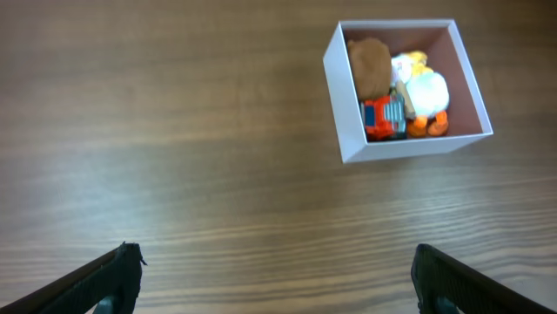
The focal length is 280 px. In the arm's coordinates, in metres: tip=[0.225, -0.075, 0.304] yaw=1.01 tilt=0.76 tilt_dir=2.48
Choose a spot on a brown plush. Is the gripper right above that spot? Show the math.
Brown plush: pixel (368, 51)
Spot straight below the gripper: (255, 248)
Gap right in the picture ≈ 0.151 m
Gap up in the picture ≈ 0.272 m
Picture right, in the arm's axes = (cos(yaw), sin(yaw)) = (cos(1.01), sin(1.01)) = (0.532, 0.847)
Picture up, in the arm's axes = (-sin(yaw), cos(yaw)) = (-0.847, 0.532)
Move = gap right * picture right + gap up * picture up = 0.151 * (0.532, 0.847) + 0.272 * (-0.847, 0.532) = (-0.150, 0.273) m
Target = tip + move = (0.225, -0.075) + (-0.150, 0.273) = (0.075, 0.198) m
Distance to move = sqrt((-0.150)^2 + 0.273^2) = 0.311 m
Lined up (within 0.02 m)? 0.311 >= 0.02, so no
